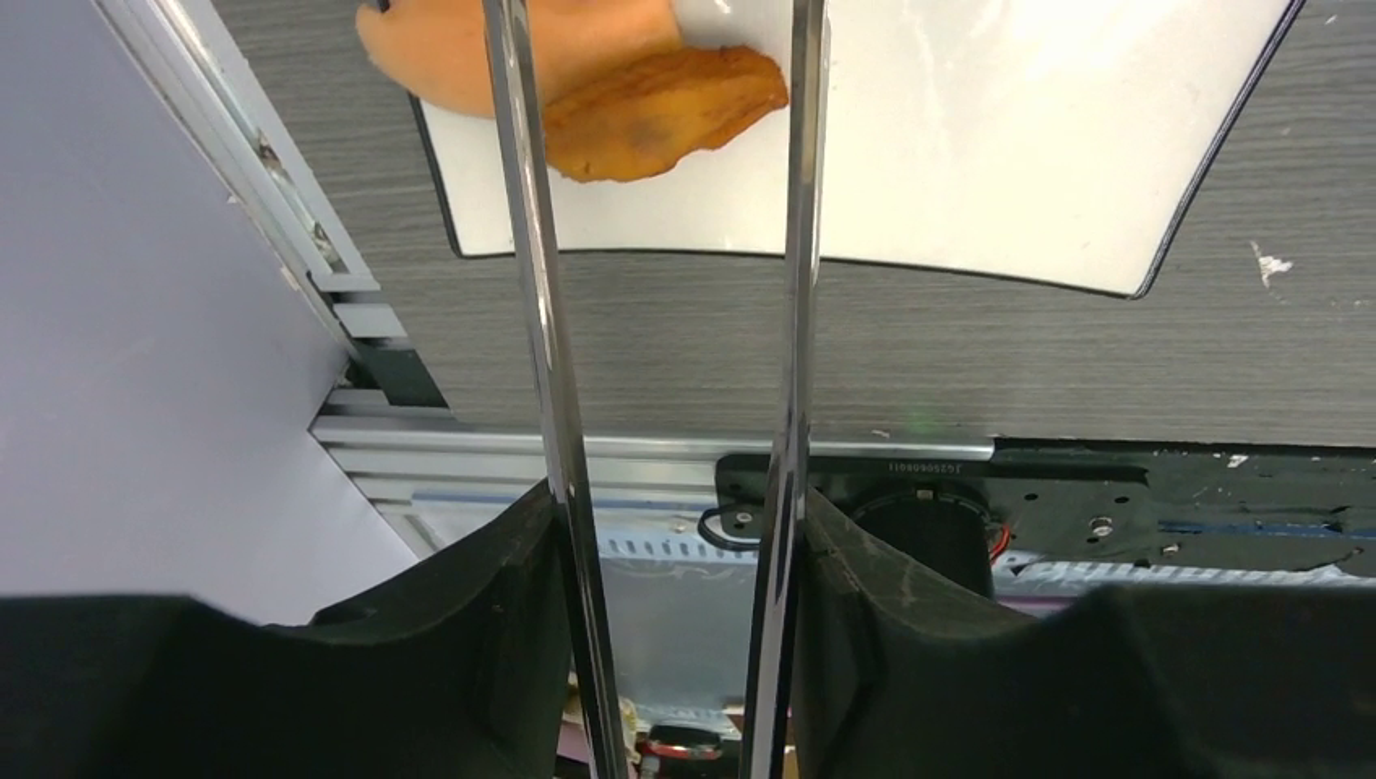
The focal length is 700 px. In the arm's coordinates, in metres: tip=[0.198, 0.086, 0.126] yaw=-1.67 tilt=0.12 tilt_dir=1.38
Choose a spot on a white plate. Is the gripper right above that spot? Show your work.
White plate: pixel (974, 146)
Going straight down, the gripper lands at: (717, 203)
Error right in the image: about 0.070 m
Error up in the image: about 0.024 m
Image right, in the arm's axes = (cos(yaw), sin(yaw)) = (cos(-1.67), sin(-1.67)) = (-0.099, -0.995)
Image up, in the arm's axes = (-sin(yaw), cos(yaw)) = (0.995, -0.099)
Move = error right * image right + error up * image up = 0.070 * (-0.099, -0.995) + 0.024 * (0.995, -0.099) = (0.017, -0.072) m
New position = tip + move = (0.198, 0.086) + (0.017, -0.072) = (0.215, 0.014) m
Distance to move = sqrt(0.017^2 + (-0.072)^2) = 0.074 m
Lined up (within 0.02 m)? 0.074 >= 0.02, so no
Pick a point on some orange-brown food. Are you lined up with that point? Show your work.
Orange-brown food: pixel (649, 107)
Going straight down, the gripper lands at: (717, 203)
Error right in the image: about -0.018 m
Error up in the image: about 0.037 m
Image right, in the arm's axes = (cos(yaw), sin(yaw)) = (cos(-1.67), sin(-1.67)) = (-0.099, -0.995)
Image up, in the arm's axes = (-sin(yaw), cos(yaw)) = (0.995, -0.099)
Move = error right * image right + error up * image up = -0.018 * (-0.099, -0.995) + 0.037 * (0.995, -0.099) = (0.039, 0.014) m
New position = tip + move = (0.198, 0.086) + (0.039, 0.014) = (0.237, 0.100) m
Distance to move = sqrt(0.039^2 + 0.014^2) = 0.041 m
Lined up (within 0.02 m)? 0.041 >= 0.02, so no
